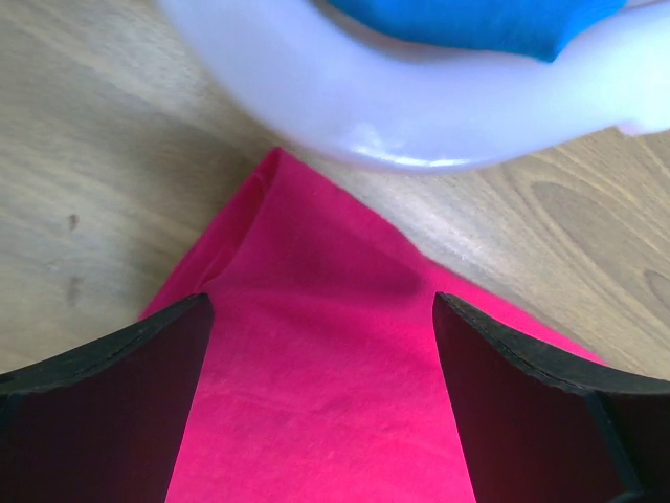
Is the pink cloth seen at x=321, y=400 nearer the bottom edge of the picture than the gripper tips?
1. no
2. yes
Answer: 2
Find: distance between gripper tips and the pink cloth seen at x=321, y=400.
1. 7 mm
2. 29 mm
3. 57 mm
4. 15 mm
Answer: 3
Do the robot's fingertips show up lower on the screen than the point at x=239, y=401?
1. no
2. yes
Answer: 1
